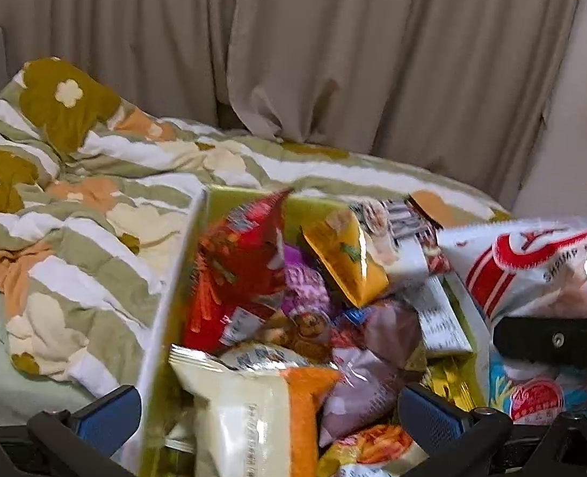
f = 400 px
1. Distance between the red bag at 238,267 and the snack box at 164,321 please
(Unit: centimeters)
Looks like 5.9 centimeters.
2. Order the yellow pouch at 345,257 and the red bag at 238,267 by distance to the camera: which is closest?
The red bag, I think.
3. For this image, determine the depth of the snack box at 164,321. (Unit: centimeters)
21.3 centimeters from the camera.
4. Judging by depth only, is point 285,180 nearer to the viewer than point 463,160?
yep
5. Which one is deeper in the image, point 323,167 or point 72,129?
Point 323,167, I'd say.
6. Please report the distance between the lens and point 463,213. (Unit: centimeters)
112.9 centimeters.
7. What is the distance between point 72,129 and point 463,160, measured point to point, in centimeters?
It comes to 132.6 centimeters.
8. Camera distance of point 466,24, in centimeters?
Looks like 116.2 centimeters.
